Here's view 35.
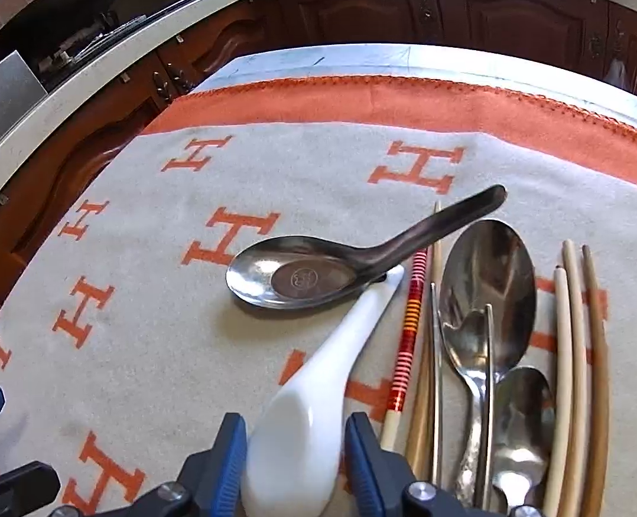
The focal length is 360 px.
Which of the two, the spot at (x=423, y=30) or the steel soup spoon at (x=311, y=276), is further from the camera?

The spot at (x=423, y=30).

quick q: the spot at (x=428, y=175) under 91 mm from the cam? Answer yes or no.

No.

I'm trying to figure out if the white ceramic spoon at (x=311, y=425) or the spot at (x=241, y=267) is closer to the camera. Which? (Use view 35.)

The white ceramic spoon at (x=311, y=425).

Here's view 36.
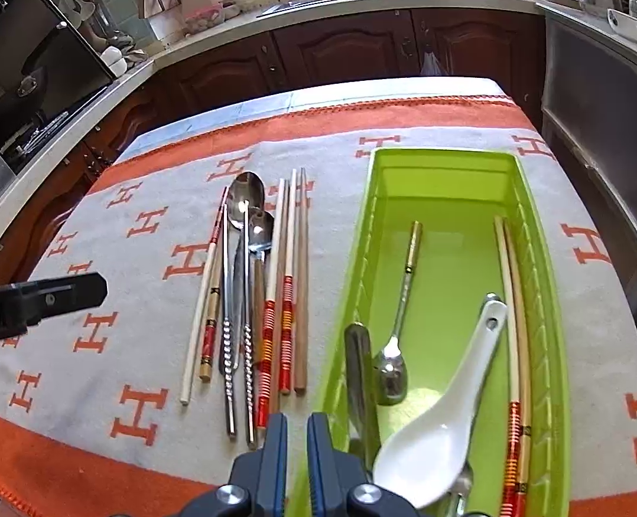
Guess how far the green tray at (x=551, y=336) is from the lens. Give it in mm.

Around 152 mm.

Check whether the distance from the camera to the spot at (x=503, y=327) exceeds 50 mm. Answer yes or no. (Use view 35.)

Yes.

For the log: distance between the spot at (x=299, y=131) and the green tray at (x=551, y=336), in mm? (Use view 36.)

Around 372 mm.

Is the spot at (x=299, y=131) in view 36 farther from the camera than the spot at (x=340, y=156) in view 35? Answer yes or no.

Yes.

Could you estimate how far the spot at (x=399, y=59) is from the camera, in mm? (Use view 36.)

Around 862 mm.

